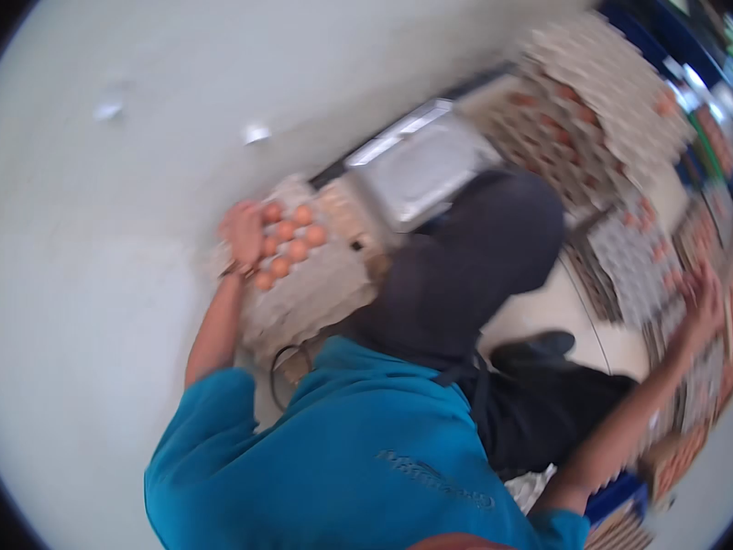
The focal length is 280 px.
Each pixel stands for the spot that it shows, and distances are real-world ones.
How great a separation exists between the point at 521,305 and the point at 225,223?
806 millimetres

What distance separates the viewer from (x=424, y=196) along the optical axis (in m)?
0.639

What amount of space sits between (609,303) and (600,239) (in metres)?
0.197

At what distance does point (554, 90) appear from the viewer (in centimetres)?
30.1

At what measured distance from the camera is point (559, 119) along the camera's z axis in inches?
13.45

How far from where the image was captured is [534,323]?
0.760m

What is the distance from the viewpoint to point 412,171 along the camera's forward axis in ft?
2.155

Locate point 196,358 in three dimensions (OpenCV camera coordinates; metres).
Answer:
(-0.250, 0.123, 0.345)

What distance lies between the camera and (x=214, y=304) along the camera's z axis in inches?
15.75

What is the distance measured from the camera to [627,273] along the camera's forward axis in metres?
0.479

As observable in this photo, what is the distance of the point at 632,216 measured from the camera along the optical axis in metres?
0.476

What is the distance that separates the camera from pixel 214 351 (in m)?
0.365

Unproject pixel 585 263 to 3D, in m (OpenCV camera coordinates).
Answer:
(0.595, -0.027, 0.598)

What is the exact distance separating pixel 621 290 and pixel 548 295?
0.245 meters

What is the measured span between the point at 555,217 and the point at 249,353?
0.603 meters

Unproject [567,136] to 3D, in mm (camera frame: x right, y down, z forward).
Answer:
(350, -241, 356)

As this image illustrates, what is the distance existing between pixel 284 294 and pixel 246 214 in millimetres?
169
